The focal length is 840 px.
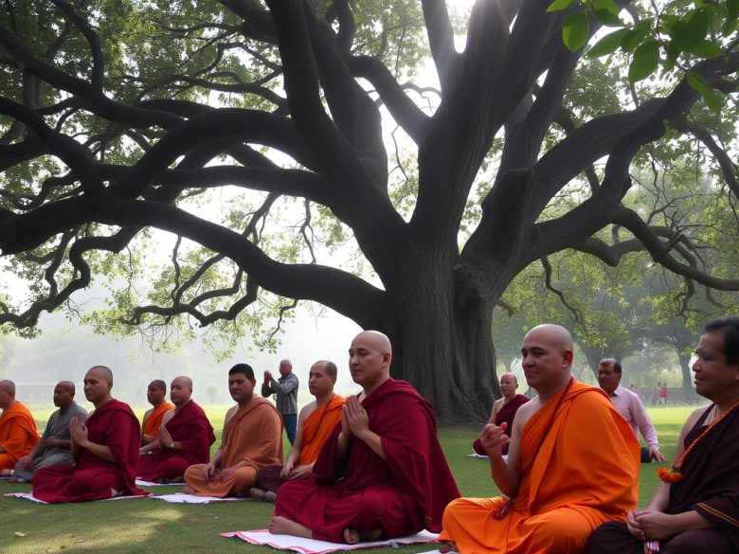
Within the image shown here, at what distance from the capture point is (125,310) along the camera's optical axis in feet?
83.2

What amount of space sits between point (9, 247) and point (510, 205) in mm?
9448

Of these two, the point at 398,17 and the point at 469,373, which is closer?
the point at 469,373

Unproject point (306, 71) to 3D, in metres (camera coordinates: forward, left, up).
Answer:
(13.28, 1.00, 3.27)

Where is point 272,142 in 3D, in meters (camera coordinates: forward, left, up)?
(16.79, 1.96, 2.71)

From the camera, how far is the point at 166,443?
10522 millimetres

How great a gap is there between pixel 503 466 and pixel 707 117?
44.0 ft

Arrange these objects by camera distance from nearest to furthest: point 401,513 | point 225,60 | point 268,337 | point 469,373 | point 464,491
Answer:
point 401,513, point 464,491, point 469,373, point 225,60, point 268,337

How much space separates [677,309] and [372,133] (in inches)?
382

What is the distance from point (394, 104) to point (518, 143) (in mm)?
2804

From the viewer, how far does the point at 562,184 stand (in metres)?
17.6

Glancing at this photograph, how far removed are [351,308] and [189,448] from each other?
23.8ft

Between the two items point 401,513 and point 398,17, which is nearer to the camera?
point 401,513

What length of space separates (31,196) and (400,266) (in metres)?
10.8

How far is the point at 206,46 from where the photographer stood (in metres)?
19.3

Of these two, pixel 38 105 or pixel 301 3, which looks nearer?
pixel 301 3

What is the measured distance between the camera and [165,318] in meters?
25.5

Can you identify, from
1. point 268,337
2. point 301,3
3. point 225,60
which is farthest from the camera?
point 268,337

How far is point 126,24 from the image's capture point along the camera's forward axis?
52.6 ft

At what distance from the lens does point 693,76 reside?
11.6 ft

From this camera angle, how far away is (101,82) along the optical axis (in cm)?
1590

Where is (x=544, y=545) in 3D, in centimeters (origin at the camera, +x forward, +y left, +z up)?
(459, -95, -147)

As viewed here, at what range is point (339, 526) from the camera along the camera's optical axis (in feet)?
19.8
